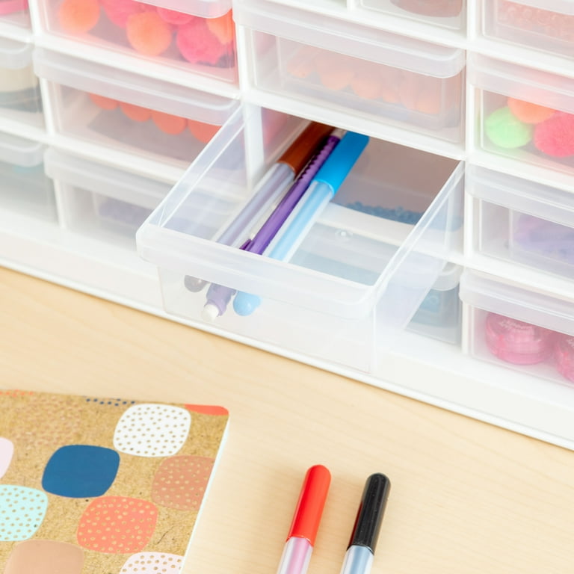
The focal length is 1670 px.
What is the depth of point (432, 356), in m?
0.840
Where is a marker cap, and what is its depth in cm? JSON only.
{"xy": [310, 504], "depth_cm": 77.3}
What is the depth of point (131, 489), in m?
0.791
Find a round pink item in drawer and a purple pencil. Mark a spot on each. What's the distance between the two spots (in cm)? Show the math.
Round pink item in drawer: at (518, 340), depth ~ 81.9 cm
Purple pencil: at (270, 226), depth ~ 78.8 cm
Offset in the image plane ~ 13.3 cm
Depth offset = 81.9 - 78.8 = 3.1 cm
Distance = sqrt(offset in the image plane**2 + depth offset**2) = sqrt(13.3**2 + 3.1**2) = 13.7 cm
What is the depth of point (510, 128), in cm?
74.5
